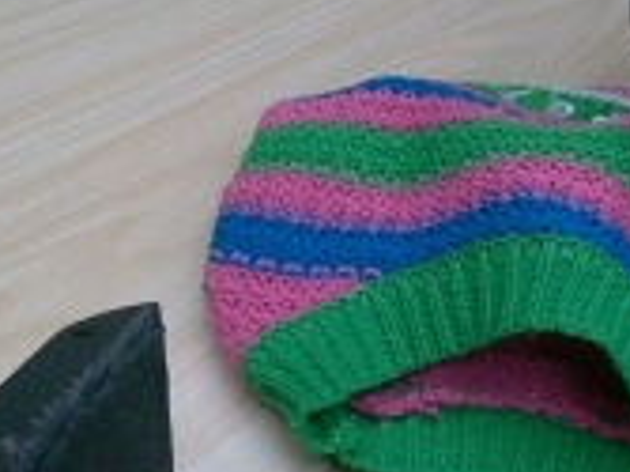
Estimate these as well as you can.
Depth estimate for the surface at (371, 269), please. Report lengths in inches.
7.5

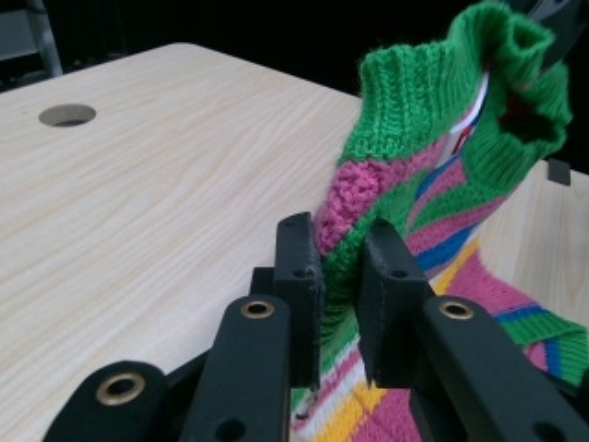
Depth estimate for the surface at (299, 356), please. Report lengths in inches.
3.1

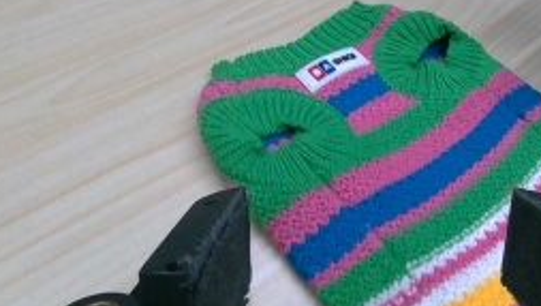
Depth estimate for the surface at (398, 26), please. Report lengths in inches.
10.1

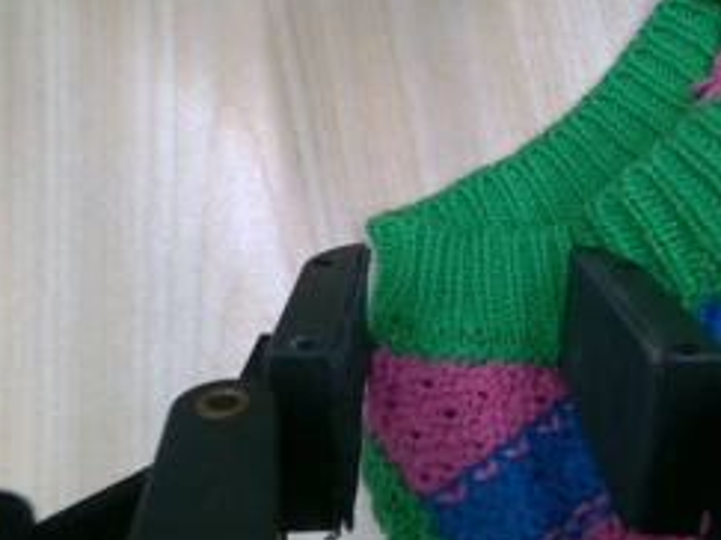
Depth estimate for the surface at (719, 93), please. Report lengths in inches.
3.9

